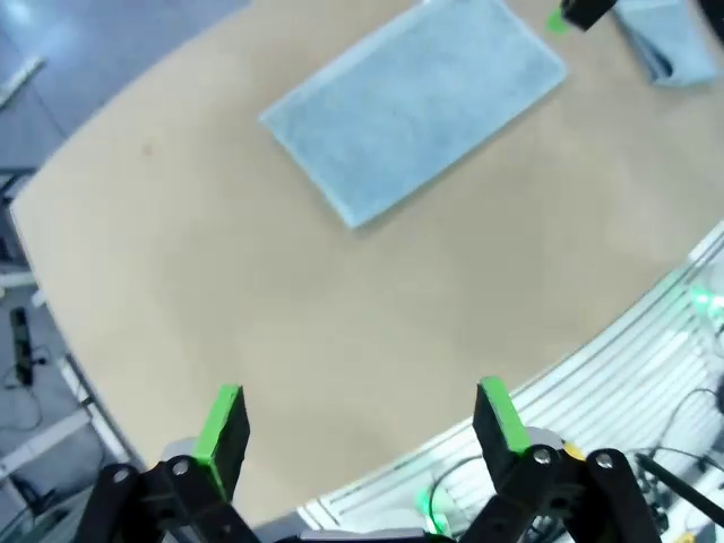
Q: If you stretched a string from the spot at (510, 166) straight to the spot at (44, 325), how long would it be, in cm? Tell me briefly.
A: distance from the spot at (510, 166) to the spot at (44, 325) is roughly 178.8 cm
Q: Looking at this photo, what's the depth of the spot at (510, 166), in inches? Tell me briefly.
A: The distance from the camera to the spot at (510, 166) is 17.9 in.
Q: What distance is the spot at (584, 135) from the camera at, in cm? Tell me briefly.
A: The z-distance from the camera to the spot at (584, 135) is 45.0 cm.
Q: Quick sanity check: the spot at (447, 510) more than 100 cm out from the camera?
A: no
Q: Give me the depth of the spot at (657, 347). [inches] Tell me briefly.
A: The spot at (657, 347) sits 24.2 in from the camera.
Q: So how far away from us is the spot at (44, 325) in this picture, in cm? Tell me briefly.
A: Along the camera's viewing axis, the spot at (44, 325) is 135.8 cm out.
